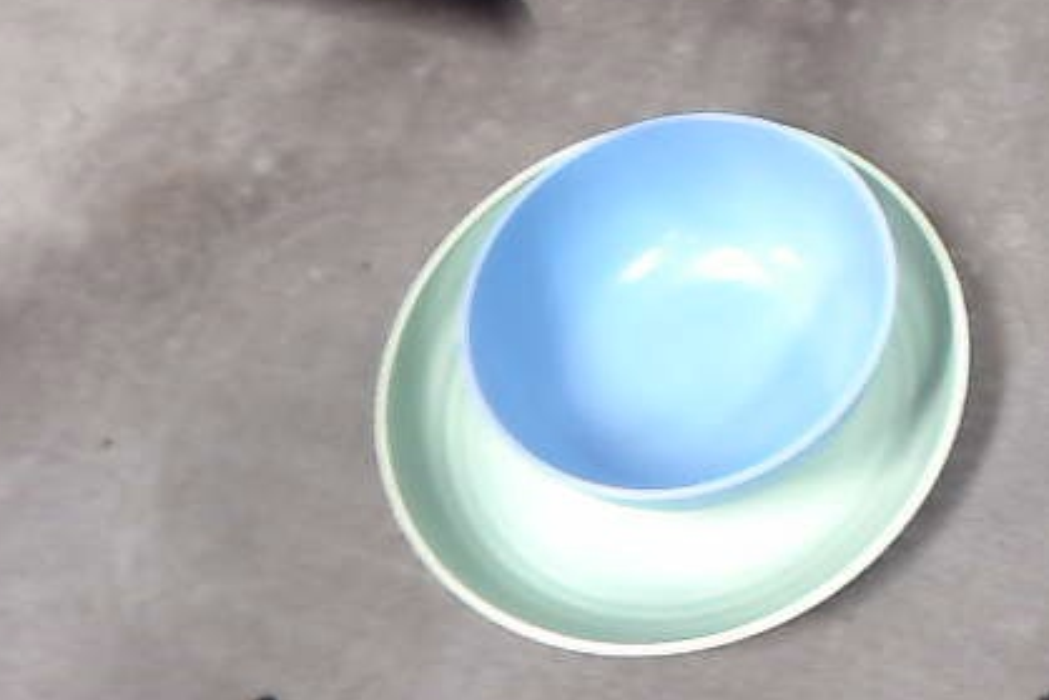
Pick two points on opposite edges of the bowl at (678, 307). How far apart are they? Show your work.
Physical size ≈ 13.7 cm
Opposite edges: (484, 405), (879, 207)
Apparent size = √((879 - 484)² + (405 - 207)²) = 442 px
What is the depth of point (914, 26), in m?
0.44
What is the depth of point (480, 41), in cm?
49.1
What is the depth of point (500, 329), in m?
0.38
